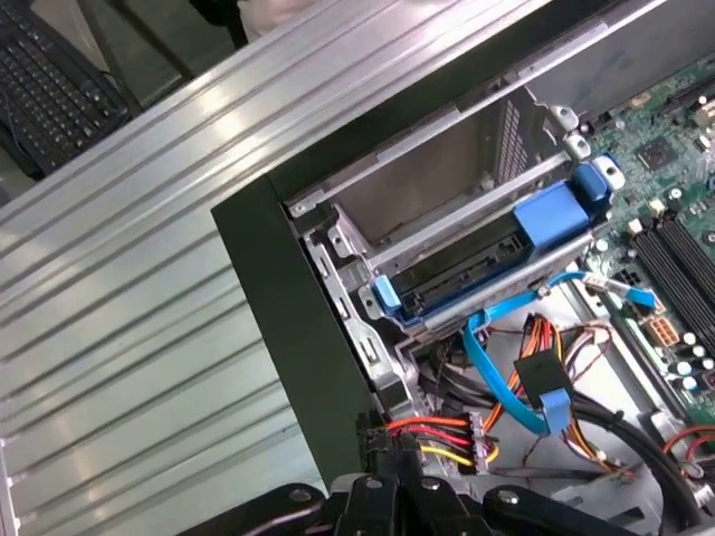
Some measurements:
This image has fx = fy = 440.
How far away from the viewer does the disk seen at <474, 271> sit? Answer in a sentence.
From where the picture was taken, the disk seen at <474, 271> is about 8.3 in away.
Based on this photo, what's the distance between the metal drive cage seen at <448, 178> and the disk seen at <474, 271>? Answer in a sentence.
The 3D distance between the metal drive cage seen at <448, 178> and the disk seen at <474, 271> comes to 5.6 in.
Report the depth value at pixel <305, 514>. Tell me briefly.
The camera's distance to pixel <305, 514> comes out to 3.9 in.
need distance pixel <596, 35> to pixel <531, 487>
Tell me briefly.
Pixel <596, 35> and pixel <531, 487> are 11.2 in apart.
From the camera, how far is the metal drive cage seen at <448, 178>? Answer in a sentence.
The scene depth at the metal drive cage seen at <448, 178> is 13.1 in.
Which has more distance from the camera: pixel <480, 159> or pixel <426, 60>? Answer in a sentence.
Out of pixel <426, 60> and pixel <480, 159>, the one further from the camera is pixel <426, 60>.
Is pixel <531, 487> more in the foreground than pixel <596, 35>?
No.
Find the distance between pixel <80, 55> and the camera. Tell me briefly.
The image puts pixel <80, 55> at a depth of 25.9 in.
